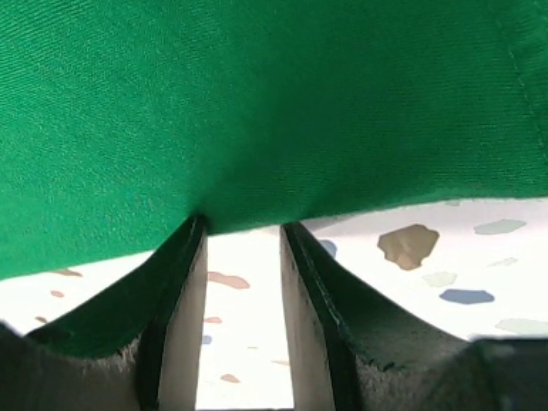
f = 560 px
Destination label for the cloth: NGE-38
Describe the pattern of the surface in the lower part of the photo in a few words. White with scattered terrazzo-like chips
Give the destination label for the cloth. NGE-38
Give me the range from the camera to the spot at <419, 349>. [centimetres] The range from the camera to the spot at <419, 349> is 4.1 cm.
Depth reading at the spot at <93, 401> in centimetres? The spot at <93, 401> has a depth from the camera of 5.0 cm.
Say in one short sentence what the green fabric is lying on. The green fabric is on a white surface with coloured speckles.
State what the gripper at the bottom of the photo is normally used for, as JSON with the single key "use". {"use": "grasping and holding objects"}
